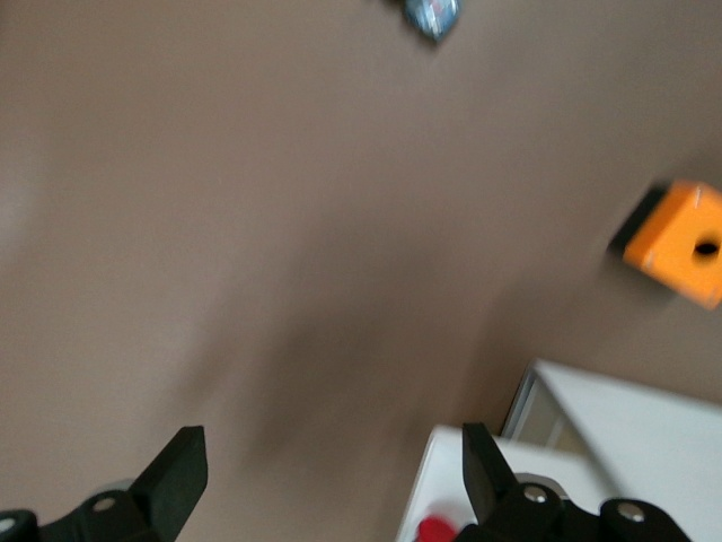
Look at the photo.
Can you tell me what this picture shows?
A gripper's black fingers reach over a plain brownish surface with an orange and black object, a shiny bluish item at the top, and white objects with a bit of red at the lower right.

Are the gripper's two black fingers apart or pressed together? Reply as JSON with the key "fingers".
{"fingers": "apart"}

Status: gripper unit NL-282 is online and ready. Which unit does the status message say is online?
The unit that is online is NL-282.

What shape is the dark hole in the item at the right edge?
The hole looks round.

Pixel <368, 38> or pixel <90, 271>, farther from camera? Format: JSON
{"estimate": "pixel <90, 271>"}

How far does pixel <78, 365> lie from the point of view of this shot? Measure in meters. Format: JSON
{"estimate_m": 0.508}

